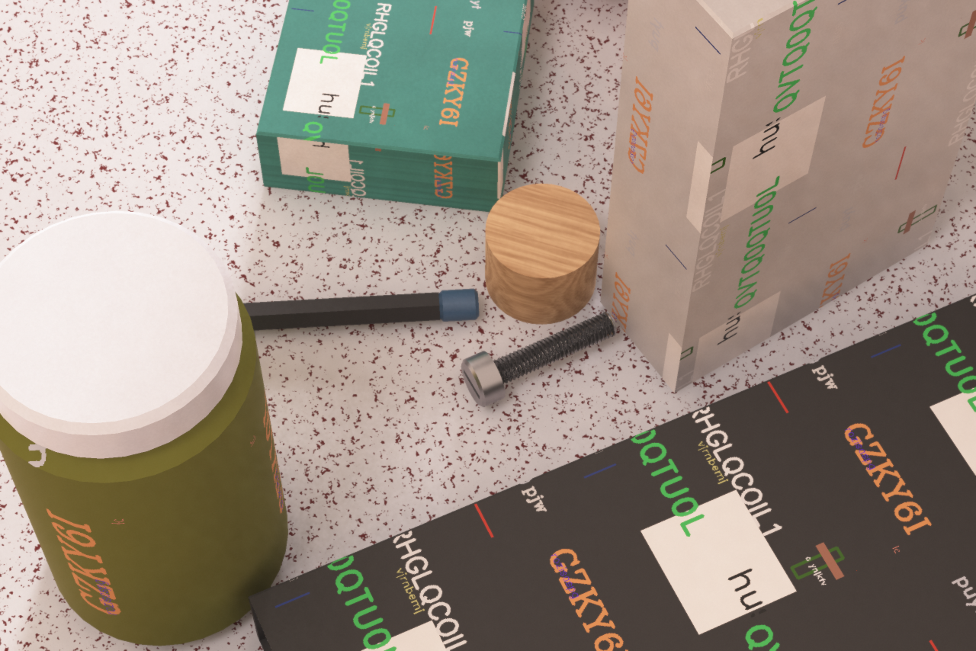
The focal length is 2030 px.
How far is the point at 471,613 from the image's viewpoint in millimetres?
533

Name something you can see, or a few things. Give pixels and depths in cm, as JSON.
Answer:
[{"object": "jar", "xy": [139, 426], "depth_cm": 45.7}]

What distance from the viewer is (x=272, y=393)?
1.967 ft

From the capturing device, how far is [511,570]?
1.771 ft

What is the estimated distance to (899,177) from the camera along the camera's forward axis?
576 mm

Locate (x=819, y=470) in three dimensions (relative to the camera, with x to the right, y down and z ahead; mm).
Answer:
(91, 40, 556)

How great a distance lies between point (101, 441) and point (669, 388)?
20.0 cm

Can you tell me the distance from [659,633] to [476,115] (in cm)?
17.6

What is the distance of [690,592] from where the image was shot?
53.7cm

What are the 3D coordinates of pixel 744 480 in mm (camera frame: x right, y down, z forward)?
(70, 42, 554)

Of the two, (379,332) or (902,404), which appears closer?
(902,404)

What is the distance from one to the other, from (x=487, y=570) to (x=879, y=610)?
0.10 metres

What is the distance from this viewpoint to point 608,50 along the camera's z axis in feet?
2.19

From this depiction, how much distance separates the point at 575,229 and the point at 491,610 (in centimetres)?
12.5

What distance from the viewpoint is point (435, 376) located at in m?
0.60

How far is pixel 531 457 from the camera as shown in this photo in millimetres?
588

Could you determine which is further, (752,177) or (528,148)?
(528,148)

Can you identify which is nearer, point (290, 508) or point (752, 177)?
point (752, 177)
